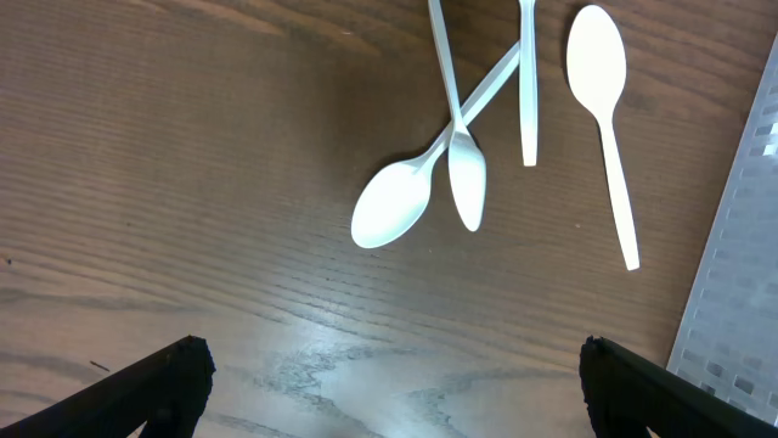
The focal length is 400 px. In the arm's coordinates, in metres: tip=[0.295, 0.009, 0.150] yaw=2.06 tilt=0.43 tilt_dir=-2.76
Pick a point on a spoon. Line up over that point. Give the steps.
Spoon: pixel (596, 46)
Where the gripper would land: (378, 264)
Offset right in the image: about 0.134 m
Offset up in the image: about 0.136 m
Image right, in the arm's axes = (cos(yaw), sin(yaw)) = (cos(2.06), sin(2.06)) = (-0.470, 0.883)
Image up, in the arm's axes = (-sin(yaw), cos(yaw)) = (-0.883, -0.470)
Move = offset right * image right + offset up * image up = 0.134 * (-0.470, 0.883) + 0.136 * (-0.883, -0.470) = (-0.183, 0.054) m
Goal = tip + move = (0.295, 0.009) + (-0.183, 0.054) = (0.112, 0.063) m
Length of the move = sqrt((-0.183)^2 + 0.054^2) = 0.191 m
Lined up already (within 0.02 m)? 0.191 >= 0.02, so no
